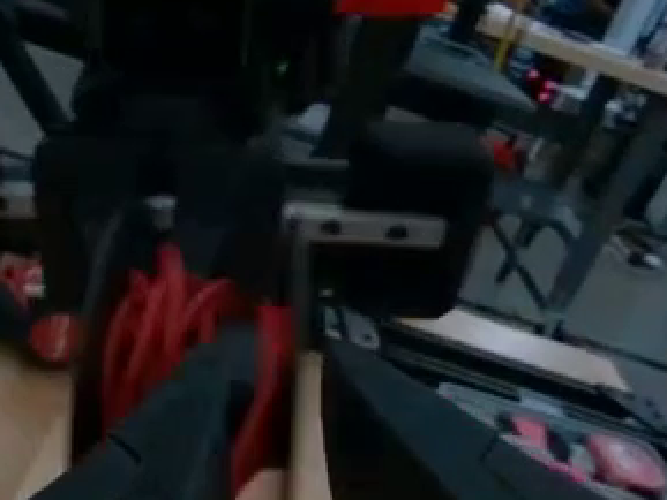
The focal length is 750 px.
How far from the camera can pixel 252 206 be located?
19.5cm

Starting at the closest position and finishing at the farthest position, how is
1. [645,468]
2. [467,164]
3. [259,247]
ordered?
[259,247] < [467,164] < [645,468]

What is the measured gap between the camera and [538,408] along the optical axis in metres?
0.70

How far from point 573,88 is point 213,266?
120.98 inches

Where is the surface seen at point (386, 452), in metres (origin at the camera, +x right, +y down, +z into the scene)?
(0.005, 0.021, 0.080)

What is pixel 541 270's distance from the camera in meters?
3.27

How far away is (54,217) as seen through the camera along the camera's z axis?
0.640 feet

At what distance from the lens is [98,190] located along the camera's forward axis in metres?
0.19

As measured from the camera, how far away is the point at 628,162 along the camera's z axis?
9.099 ft

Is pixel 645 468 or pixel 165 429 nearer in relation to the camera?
pixel 165 429

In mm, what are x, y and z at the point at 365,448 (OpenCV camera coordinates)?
(3, 22, 87)

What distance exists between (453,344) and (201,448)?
0.71 metres

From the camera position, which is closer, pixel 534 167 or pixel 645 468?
pixel 645 468

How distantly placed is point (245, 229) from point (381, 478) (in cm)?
11.8

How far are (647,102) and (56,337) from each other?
2.58 metres

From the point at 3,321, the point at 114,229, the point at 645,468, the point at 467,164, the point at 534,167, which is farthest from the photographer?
the point at 534,167

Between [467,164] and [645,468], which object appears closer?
[467,164]

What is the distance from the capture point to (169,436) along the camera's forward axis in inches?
2.81

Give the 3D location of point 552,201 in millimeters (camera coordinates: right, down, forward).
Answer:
(825, -187, 3077)

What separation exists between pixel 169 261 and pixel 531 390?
0.61 metres

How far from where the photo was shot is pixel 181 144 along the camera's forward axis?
0.21 m

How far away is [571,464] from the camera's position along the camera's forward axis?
64.2cm

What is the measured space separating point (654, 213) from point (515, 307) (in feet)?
5.77
